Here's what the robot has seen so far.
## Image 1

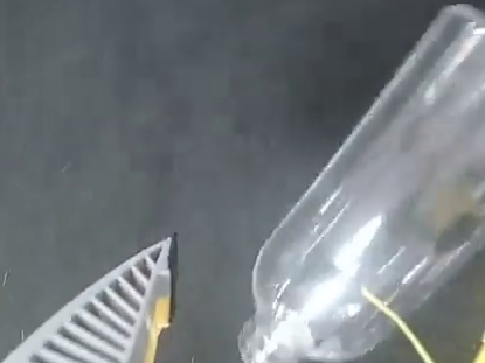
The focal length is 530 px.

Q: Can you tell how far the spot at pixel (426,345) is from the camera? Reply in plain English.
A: The z-distance from the camera to the spot at pixel (426,345) is 17.0 centimetres.
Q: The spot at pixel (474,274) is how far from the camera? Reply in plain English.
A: Seen from the camera, the spot at pixel (474,274) lies at a depth of 15.9 centimetres.
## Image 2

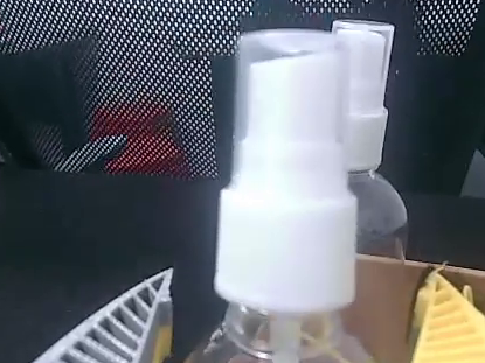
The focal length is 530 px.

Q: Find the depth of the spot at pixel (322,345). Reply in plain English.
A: From where the picture was taken, the spot at pixel (322,345) is about 9.9 centimetres away.
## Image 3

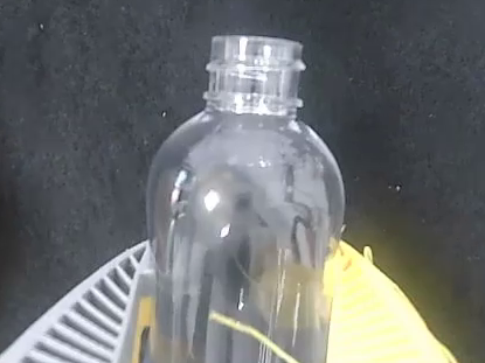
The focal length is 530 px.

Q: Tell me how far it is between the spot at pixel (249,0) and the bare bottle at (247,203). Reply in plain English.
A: The distance of the spot at pixel (249,0) from the bare bottle at (247,203) is about 9.5 centimetres.
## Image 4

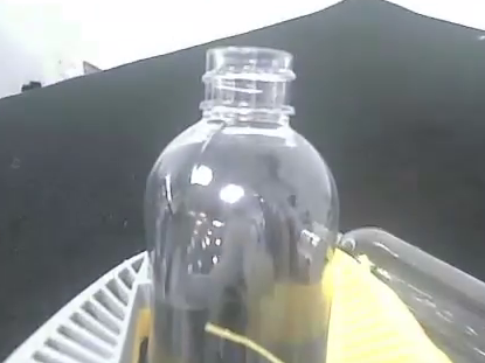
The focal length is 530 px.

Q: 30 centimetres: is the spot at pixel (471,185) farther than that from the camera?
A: yep
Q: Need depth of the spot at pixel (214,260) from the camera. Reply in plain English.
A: Relative to the camera, the spot at pixel (214,260) sits at a depth of 10.5 centimetres.
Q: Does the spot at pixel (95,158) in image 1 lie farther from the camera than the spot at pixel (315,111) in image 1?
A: yep
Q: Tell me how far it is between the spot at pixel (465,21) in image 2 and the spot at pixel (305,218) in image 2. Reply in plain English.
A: As the crow flies, the spot at pixel (465,21) in image 2 to the spot at pixel (305,218) in image 2 is 33.5 centimetres.
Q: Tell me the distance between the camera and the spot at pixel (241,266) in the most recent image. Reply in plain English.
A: Measured from the camera, the spot at pixel (241,266) in the most recent image is 10.5 centimetres away.
